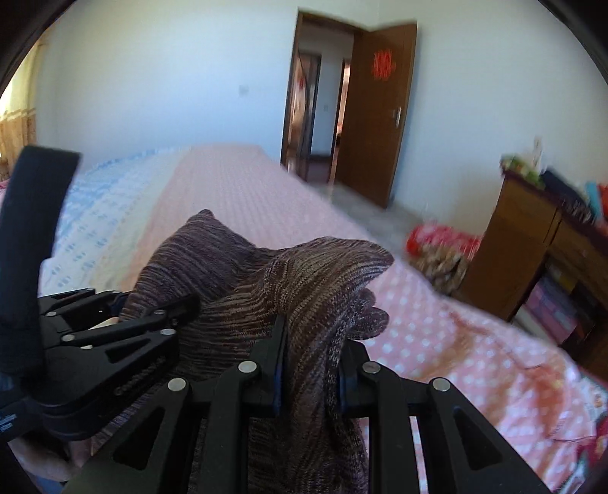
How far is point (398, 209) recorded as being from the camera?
2.09 meters

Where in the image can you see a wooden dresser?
(532, 258)

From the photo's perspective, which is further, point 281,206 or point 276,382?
point 281,206

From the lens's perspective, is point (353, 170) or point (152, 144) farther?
point (353, 170)

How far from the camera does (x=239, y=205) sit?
1.456 feet

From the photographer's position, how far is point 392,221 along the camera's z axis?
201.0 cm

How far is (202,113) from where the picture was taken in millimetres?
1643

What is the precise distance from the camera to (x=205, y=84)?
1.49 m

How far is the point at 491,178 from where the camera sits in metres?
1.15

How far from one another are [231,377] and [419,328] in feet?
0.73

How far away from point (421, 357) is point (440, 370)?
0.081 feet

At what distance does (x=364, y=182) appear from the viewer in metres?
2.31

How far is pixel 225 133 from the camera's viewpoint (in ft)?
6.03

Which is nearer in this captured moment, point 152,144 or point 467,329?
point 467,329

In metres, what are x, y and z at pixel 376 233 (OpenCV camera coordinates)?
(0.558, -0.231, 1.795)

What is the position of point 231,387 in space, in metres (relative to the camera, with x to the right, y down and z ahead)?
(-0.024, 0.039, 0.063)

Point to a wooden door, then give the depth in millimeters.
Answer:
[376, 114], 1889 millimeters

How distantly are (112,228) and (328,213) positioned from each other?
0.44 metres

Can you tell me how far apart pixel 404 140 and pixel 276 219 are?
197.2cm
